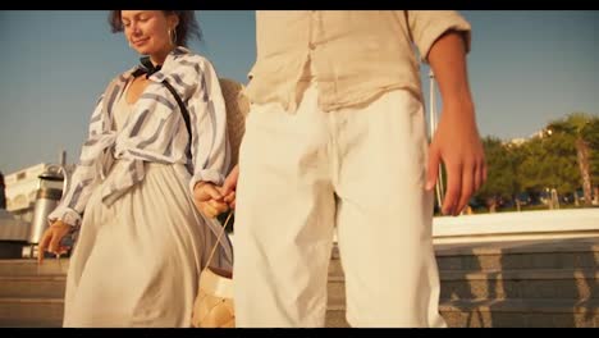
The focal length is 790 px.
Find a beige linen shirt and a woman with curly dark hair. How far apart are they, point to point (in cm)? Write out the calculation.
Beige linen shirt: pixel (343, 51), depth: about 181.4 cm
Woman with curly dark hair: pixel (145, 182), depth: about 258.6 cm
Difference in the image plane: about 68.1 cm
Depth difference = 258.6 - 181.4 = 77.2 cm
Straight-line distance = sqrt(difference in the image plane^2 + depth difference^2) = sqrt(68.1^2 + 77.2^2) = 102.9 cm
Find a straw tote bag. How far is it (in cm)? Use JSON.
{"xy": [214, 295], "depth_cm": 228.6}
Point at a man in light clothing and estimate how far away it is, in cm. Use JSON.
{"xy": [348, 164], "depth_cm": 178.2}
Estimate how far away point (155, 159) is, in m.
2.567
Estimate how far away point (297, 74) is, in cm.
183.1
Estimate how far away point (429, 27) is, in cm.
179.3
